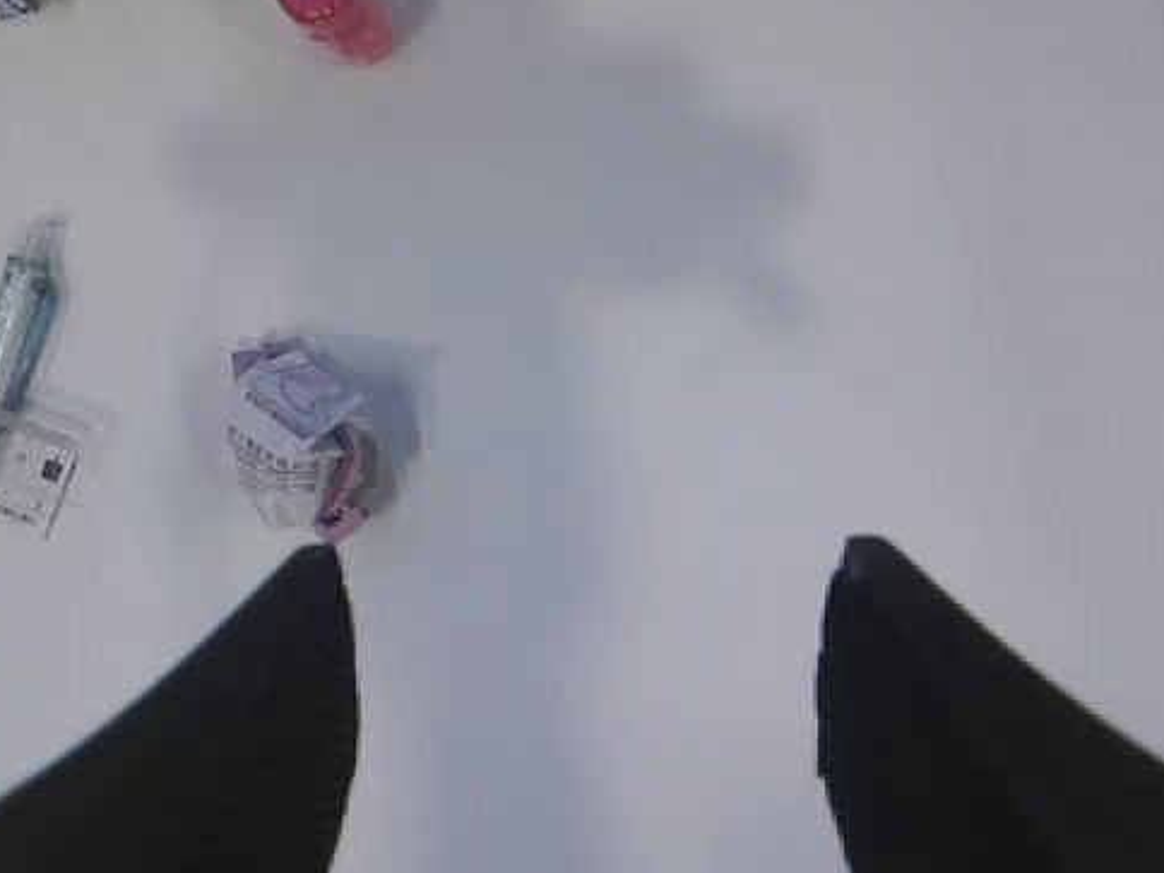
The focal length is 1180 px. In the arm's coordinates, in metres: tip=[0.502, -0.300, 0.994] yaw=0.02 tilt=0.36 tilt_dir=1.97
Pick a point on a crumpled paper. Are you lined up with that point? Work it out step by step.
Crumpled paper: pixel (299, 441)
Where the gripper would land: (667, 350)
Offset right in the picture ≈ -0.091 m
Offset up in the picture ≈ -0.020 m
Picture right, in the arm's axes = (cos(yaw), sin(yaw)) = (cos(0.02), sin(0.02)) = (1.000, 0.020)
Picture up, in the arm's axes = (-sin(yaw), cos(yaw)) = (-0.020, 1.000)
Move = offset right · picture right + offset up · picture up = -0.091 · (1.000, 0.020) + (-0.020) · (-0.020, 1.000) = (-0.091, -0.022) m
Target = tip + move = (0.502, -0.300) + (-0.091, -0.022) = (0.411, -0.322) m
Length of the move = √((-0.091)² + (-0.022)²) = 0.094 m
Lined up (within 0.02 m)? 0.094 ≥ 0.02, so no
